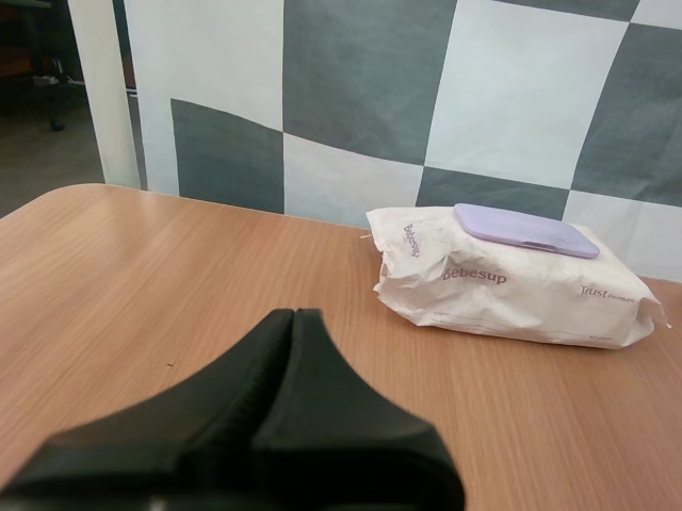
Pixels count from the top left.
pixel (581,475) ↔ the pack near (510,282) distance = 127 millimeters
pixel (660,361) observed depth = 336 millimeters
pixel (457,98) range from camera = 404 millimeters
